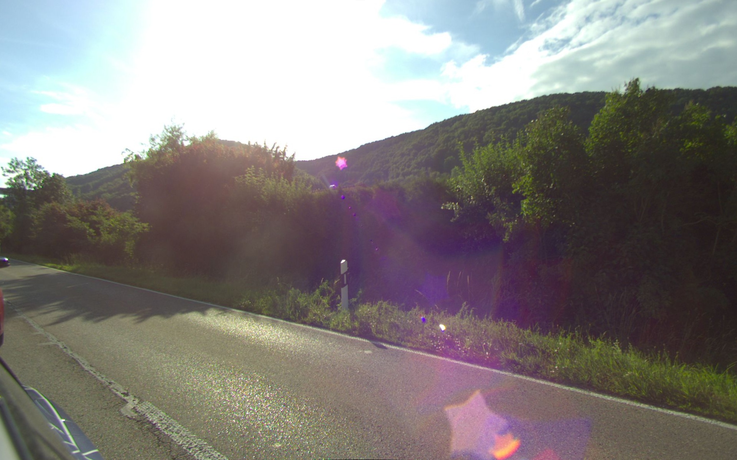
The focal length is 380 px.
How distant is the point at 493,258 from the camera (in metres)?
8.76

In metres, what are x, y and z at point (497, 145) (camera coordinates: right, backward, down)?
(3.24, -9.21, -1.94)

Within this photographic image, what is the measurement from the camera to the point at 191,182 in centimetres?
1858

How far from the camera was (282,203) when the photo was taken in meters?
14.5

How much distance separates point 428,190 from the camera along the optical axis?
410 inches

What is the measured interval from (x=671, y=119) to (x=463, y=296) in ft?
18.0

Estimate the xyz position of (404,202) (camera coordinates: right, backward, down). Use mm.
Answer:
(1238, -11325, -761)

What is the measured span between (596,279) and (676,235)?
1.29 m

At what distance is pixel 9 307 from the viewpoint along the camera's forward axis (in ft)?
26.9

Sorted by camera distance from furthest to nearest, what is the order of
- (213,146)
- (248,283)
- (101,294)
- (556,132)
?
1. (213,146)
2. (248,283)
3. (101,294)
4. (556,132)

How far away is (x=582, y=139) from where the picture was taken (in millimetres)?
6814

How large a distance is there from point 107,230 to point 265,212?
72.2 feet

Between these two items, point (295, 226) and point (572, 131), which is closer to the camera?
point (572, 131)

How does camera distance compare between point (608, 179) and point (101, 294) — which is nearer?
point (608, 179)

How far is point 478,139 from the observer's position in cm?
875

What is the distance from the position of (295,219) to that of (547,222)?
9.22 metres

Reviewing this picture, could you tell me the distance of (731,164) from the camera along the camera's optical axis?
5595 mm

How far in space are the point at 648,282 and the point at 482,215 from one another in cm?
380

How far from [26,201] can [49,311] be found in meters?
57.1

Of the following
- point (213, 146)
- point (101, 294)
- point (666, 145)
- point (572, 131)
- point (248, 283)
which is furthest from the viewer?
point (213, 146)

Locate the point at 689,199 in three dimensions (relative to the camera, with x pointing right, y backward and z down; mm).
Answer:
(5257, -6158, -453)

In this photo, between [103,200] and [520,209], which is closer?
[520,209]

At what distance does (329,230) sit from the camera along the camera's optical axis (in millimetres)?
12570
